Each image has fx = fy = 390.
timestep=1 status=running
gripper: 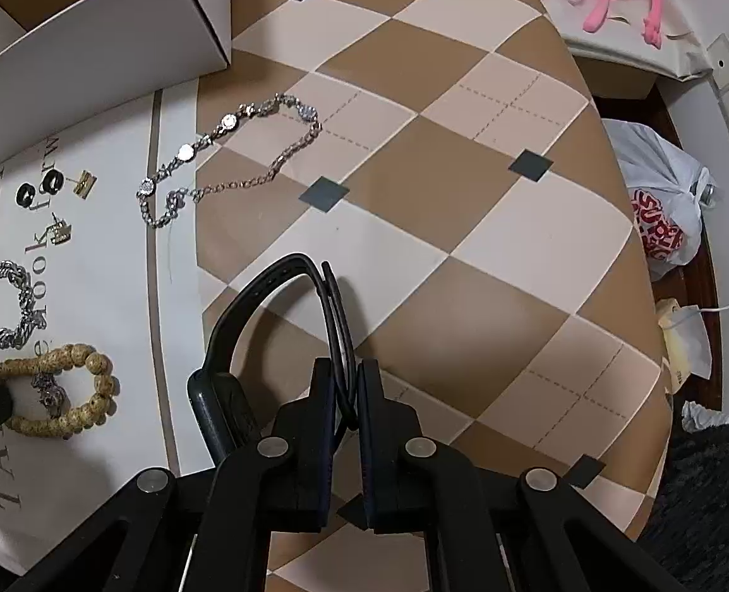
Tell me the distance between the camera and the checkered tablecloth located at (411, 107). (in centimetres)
14.6
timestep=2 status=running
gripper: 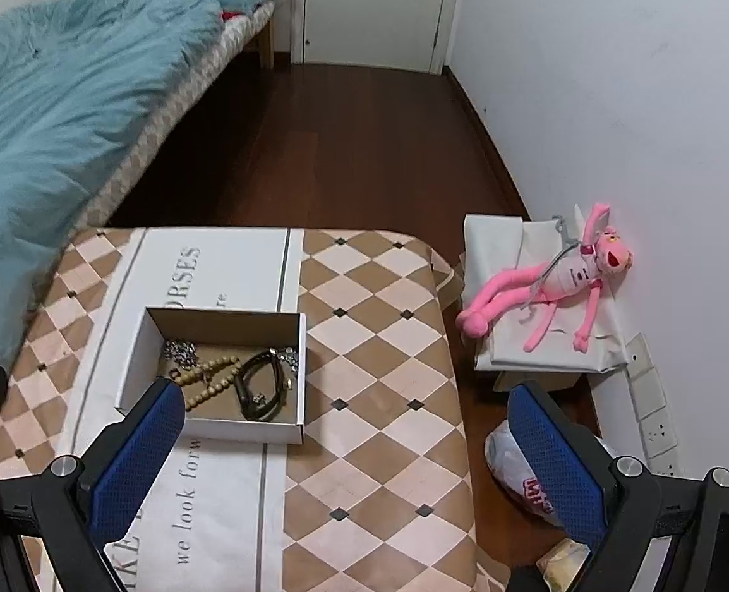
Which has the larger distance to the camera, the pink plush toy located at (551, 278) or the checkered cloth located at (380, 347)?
pink plush toy
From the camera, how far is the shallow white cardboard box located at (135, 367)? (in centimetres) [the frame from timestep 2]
34.0
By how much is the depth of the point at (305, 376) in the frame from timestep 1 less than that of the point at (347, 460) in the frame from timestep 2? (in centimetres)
23.3
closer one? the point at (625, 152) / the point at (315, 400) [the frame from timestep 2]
point at (315, 400)
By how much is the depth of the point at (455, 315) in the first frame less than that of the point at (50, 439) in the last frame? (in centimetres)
18.2
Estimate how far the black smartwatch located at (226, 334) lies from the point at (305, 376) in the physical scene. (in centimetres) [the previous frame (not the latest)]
3.2
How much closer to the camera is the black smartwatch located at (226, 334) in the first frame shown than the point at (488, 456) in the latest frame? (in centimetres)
65.4
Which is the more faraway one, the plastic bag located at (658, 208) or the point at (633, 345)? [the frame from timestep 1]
plastic bag located at (658, 208)
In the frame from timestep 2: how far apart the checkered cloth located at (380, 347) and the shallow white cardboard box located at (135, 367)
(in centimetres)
27.3
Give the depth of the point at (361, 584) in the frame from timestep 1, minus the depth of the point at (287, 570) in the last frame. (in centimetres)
-17.0
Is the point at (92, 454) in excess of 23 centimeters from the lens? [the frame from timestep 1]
No.
